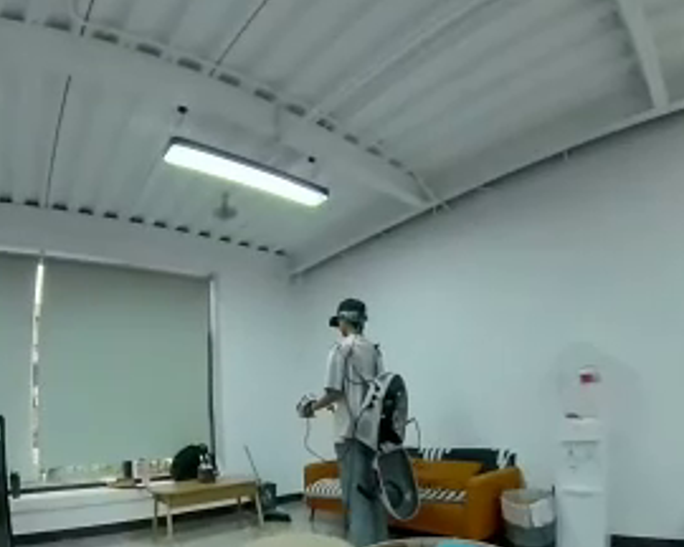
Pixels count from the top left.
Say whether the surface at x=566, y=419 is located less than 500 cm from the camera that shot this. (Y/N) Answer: Y.
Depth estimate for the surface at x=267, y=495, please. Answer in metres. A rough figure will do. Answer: The surface at x=267, y=495 sits about 3.24 m away.
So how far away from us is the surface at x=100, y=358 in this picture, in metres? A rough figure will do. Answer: Close to 3.20 m.
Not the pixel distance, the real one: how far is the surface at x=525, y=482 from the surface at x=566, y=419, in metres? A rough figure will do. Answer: About 0.73 m apart.
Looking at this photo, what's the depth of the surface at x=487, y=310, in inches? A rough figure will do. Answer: It's 120 in away.
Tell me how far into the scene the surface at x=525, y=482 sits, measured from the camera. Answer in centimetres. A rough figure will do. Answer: I'd say 244 cm.
